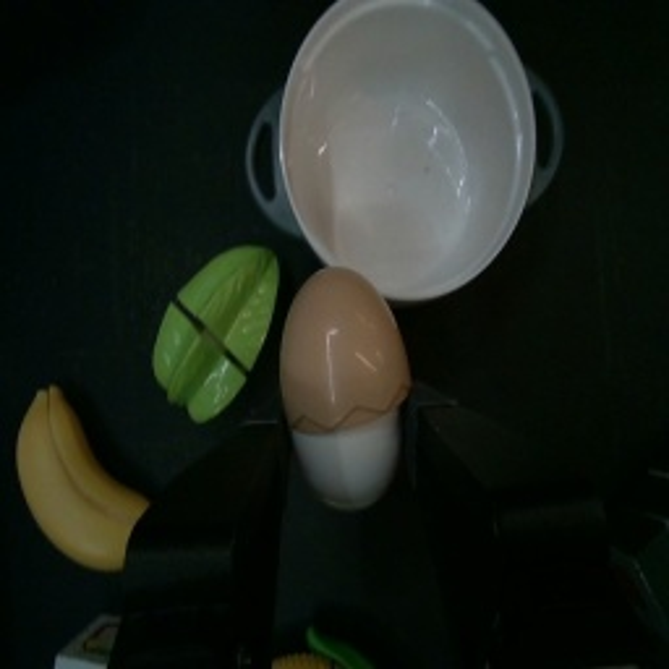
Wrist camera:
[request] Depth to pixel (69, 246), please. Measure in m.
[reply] 0.211 metres.
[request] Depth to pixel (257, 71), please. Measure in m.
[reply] 0.216 metres.
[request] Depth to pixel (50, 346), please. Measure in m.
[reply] 0.207 metres.
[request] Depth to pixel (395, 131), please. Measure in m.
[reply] 0.197 metres.
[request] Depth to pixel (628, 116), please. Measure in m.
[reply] 0.214 metres.
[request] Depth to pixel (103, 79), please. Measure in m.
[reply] 0.219 metres.
